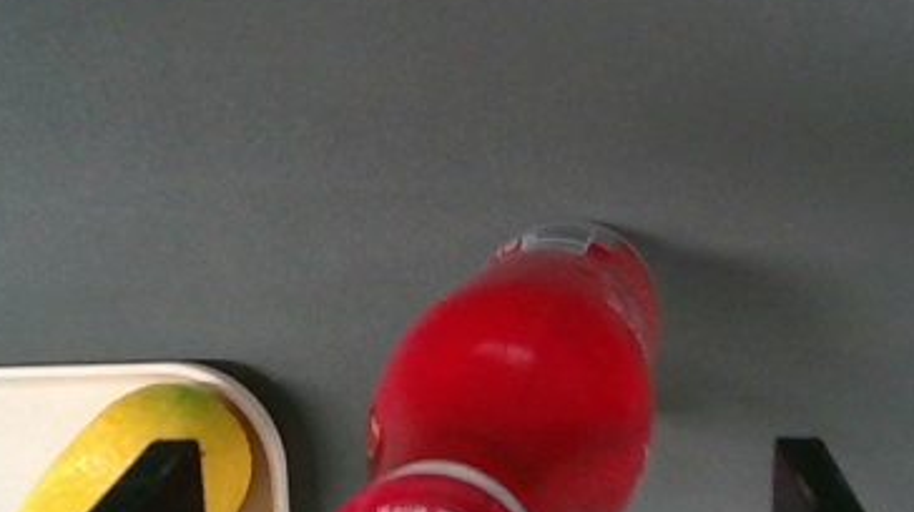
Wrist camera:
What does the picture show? It shows a red bottle on a grey surface next to a pale tray holding a yellow fruit, with gripper fingers at the bottom edge.
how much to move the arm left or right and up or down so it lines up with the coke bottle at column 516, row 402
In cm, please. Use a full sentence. To aim the arm at the coke bottle at column 516, row 402, jog it 0.6 cm to the right and 1.1 cm up.
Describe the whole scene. A red bottle with a red cap stands on a plain grey surface, seen from above. At the lower left, a yellow, mango-like fruit sits in a pale tray with rounded corners. Dark gripper fingers show at the bottom edge of the view.
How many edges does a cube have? A cube has 12 edges.
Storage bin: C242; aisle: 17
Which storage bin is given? The storage bin is C242.
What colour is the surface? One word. Grey
